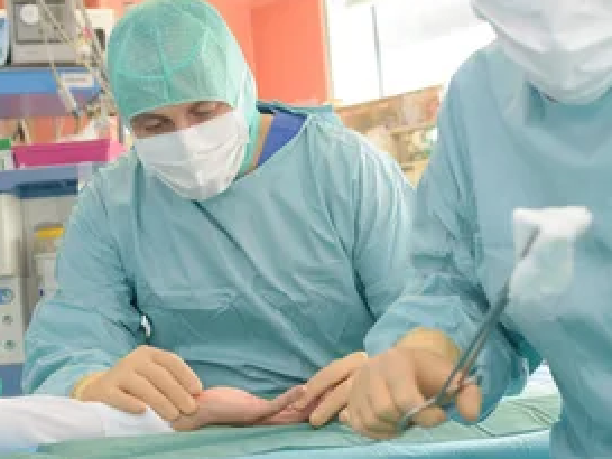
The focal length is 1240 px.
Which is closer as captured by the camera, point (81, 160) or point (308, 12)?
point (81, 160)

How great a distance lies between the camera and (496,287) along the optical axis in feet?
4.06

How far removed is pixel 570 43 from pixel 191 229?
1.15 m

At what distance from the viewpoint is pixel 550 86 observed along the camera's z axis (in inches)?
46.0

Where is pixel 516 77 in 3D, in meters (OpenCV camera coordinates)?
(0.22, -0.16, 1.27)

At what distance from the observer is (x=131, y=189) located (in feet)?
7.17

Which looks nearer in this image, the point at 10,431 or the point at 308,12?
the point at 10,431

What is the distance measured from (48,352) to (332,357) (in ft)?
1.58

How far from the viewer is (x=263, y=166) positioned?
7.11 feet

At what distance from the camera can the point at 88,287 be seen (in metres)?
2.14

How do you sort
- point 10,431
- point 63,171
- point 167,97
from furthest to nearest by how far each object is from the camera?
point 63,171, point 167,97, point 10,431

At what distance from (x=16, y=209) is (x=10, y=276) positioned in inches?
7.0

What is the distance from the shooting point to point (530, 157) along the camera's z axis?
1.21 m

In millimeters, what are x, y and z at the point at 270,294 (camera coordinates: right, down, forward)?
(-61, 111, 2127)

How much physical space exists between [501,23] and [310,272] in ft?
3.35

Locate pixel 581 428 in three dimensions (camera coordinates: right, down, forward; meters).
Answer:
(0.28, 0.20, 1.24)

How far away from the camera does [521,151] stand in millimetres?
1227

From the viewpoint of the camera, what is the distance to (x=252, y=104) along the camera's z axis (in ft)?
7.22

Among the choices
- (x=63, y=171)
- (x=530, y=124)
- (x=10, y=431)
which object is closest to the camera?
(x=530, y=124)

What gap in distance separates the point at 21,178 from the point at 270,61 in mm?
3399

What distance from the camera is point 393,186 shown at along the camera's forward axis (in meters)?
2.14

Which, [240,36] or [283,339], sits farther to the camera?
[240,36]

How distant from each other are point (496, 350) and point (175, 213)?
97 centimetres
